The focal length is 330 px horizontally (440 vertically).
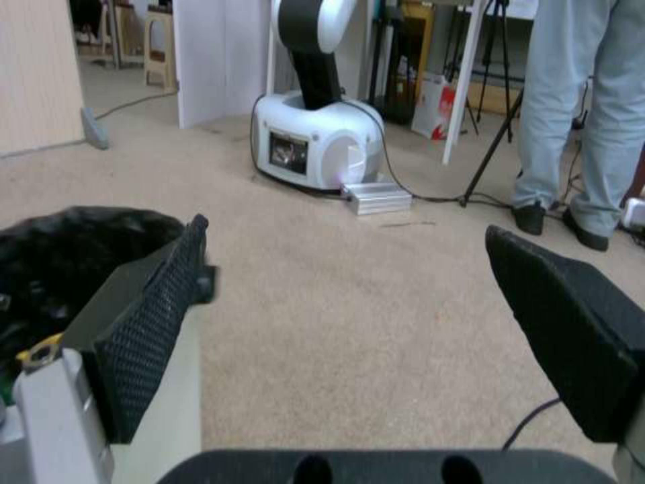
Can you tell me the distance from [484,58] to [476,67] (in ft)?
0.942

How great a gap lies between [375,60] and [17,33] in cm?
209.0

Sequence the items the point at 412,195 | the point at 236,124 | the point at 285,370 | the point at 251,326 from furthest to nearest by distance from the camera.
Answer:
the point at 236,124, the point at 412,195, the point at 251,326, the point at 285,370

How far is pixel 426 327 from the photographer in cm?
75.5

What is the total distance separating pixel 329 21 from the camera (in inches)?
42.02

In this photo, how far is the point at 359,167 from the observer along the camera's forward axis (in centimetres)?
125.2

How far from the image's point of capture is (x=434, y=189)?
4.899 feet

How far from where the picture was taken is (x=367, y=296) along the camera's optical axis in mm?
822

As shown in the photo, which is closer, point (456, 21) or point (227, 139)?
point (227, 139)

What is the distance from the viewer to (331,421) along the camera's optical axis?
546 mm

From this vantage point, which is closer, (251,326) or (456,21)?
(251,326)

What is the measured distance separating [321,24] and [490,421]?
0.966 m

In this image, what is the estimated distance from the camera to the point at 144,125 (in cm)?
178.5

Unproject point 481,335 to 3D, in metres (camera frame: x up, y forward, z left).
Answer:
(-0.158, 0.754, -0.365)

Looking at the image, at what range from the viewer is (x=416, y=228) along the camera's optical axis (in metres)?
1.147

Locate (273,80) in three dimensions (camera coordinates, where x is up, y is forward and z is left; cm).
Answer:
(80.1, 212.9, 32.9)

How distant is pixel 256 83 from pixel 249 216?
1.352 m

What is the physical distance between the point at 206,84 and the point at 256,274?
1.374m

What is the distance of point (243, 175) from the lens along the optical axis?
1.353 metres

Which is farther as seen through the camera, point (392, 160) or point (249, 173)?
point (392, 160)

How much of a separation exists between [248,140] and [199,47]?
0.475 metres

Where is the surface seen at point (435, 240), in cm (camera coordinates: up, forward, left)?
(0.9, 109.9, -37.5)

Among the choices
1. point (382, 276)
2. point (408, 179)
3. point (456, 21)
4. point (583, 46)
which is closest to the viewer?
point (382, 276)
